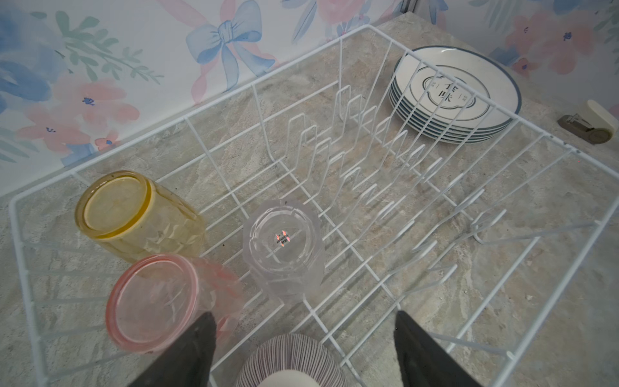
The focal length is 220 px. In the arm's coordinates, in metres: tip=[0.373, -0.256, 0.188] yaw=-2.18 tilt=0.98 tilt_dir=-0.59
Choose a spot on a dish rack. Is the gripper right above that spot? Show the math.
Dish rack: pixel (239, 151)
Spot straight below the gripper: (306, 328)
Offset right in the picture: about -0.107 m
Offset up in the picture: about 0.240 m
Picture right, in the arm's axes = (cos(yaw), sin(yaw)) = (cos(-2.18), sin(-2.18)) = (-0.572, -0.820)
Picture up, in the arm's axes = (-sin(yaw), cos(yaw)) = (0.820, -0.572)
Move = offset right * picture right + offset up * picture up = -0.107 * (-0.572, -0.820) + 0.240 * (0.820, -0.572) = (0.258, -0.050) m
Target = tip + move = (0.373, -0.256) + (0.258, -0.050) = (0.631, -0.306) m
Distance to move = sqrt(0.258^2 + (-0.050)^2) = 0.263 m
Lined up (within 0.02 m)? 0.263 >= 0.02, so no
